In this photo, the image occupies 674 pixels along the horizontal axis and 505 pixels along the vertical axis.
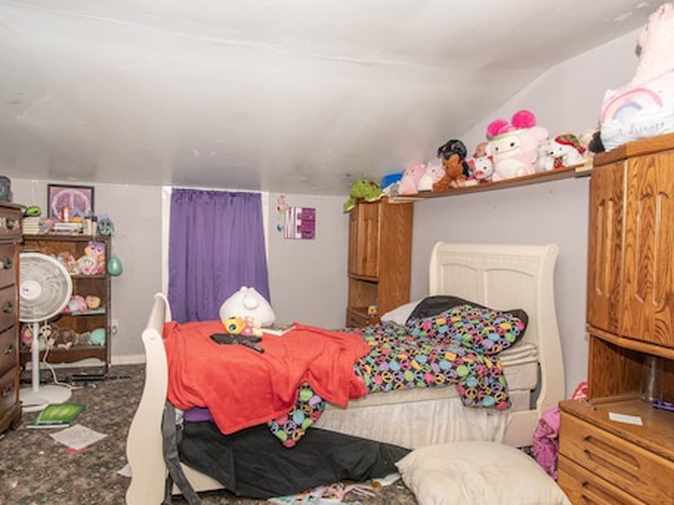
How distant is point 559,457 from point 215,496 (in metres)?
1.65

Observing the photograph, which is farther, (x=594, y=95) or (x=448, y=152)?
(x=448, y=152)

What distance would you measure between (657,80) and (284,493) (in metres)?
2.36

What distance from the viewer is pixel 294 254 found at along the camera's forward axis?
196 inches

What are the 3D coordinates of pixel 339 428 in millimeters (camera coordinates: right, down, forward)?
(4, 908, 2301)

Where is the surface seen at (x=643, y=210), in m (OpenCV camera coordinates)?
(1.14, -0.15, 1.85)

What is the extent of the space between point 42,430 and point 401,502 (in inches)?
89.6

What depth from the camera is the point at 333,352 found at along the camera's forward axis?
93.1 inches

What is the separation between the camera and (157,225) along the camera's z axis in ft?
14.5

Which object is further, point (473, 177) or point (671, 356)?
point (473, 177)

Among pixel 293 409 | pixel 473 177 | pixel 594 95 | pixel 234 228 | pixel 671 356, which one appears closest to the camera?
pixel 671 356

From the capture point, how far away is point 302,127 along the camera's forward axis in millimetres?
3389

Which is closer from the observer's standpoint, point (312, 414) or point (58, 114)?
point (312, 414)

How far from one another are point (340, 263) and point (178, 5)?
3.48 m

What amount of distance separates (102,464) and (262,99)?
241 centimetres

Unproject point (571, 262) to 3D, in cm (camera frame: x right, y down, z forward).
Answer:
(136, 6, 282)

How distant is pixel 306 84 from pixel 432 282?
5.94ft

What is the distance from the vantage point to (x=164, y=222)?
175 inches

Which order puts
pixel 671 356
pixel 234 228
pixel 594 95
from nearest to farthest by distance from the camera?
1. pixel 671 356
2. pixel 594 95
3. pixel 234 228

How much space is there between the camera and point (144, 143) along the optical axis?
3.40 meters

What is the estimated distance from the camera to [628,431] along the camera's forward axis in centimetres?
189

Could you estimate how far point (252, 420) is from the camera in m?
2.07

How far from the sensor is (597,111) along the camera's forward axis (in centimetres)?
270
